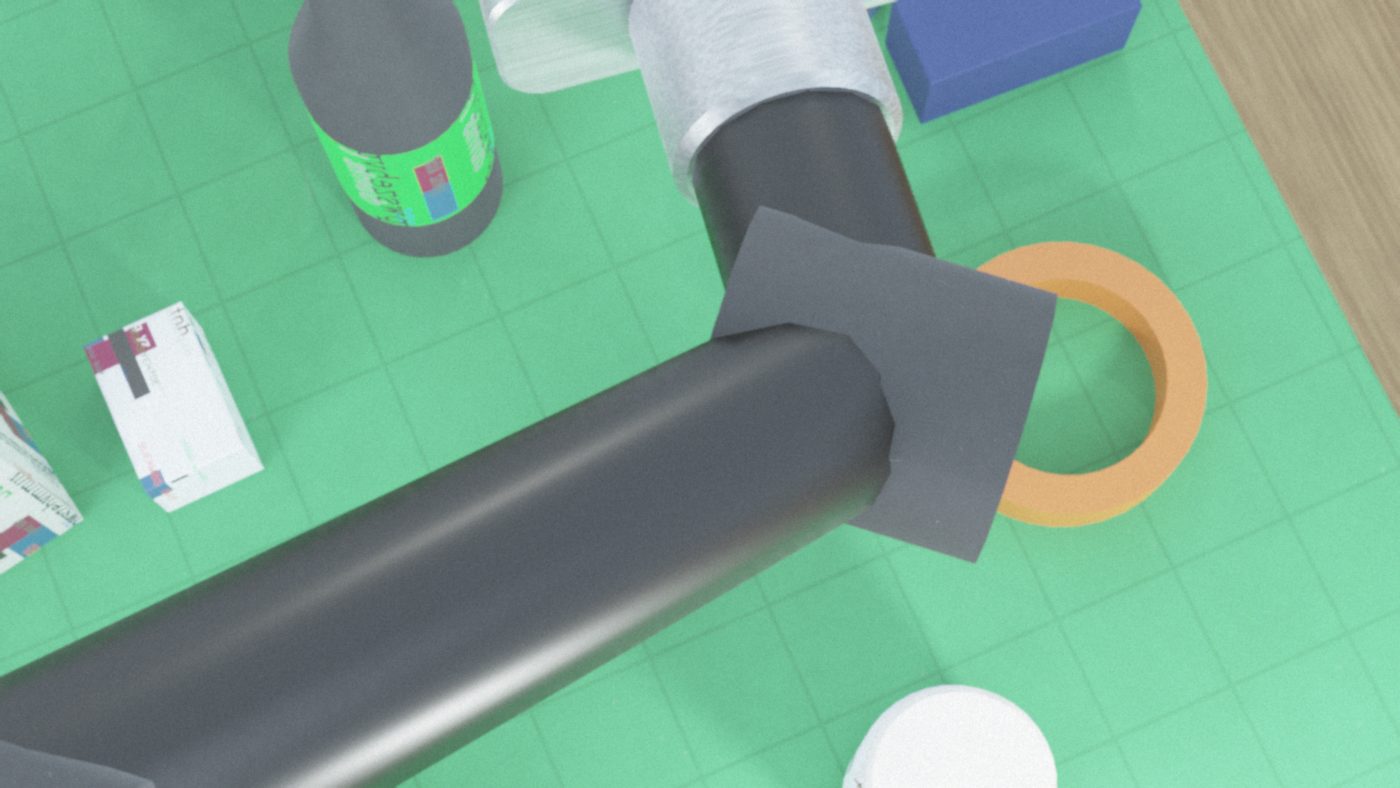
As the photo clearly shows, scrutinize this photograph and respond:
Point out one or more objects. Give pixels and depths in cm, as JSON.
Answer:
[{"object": "box", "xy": [172, 407], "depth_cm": 84.8}]

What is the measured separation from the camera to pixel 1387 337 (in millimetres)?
1775

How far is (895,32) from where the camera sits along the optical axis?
35.27 inches

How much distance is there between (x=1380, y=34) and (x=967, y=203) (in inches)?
41.30

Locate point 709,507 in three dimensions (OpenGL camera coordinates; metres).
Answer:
(0.002, -0.024, -0.486)

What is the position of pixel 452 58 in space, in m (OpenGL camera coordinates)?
(-0.082, 0.111, -0.765)

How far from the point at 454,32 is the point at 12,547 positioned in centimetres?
26.2

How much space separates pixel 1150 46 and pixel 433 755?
56.9 cm

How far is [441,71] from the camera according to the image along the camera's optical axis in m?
0.761

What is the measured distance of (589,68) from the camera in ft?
2.073

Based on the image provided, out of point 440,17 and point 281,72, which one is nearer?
point 440,17

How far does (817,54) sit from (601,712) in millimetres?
355

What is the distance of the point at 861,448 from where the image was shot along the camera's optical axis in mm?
520

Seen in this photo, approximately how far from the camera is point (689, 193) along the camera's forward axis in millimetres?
598

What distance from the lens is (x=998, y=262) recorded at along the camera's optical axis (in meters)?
0.874

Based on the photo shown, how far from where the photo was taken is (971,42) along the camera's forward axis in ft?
2.873

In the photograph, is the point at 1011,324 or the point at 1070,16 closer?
the point at 1011,324

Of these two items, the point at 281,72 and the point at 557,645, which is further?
the point at 281,72
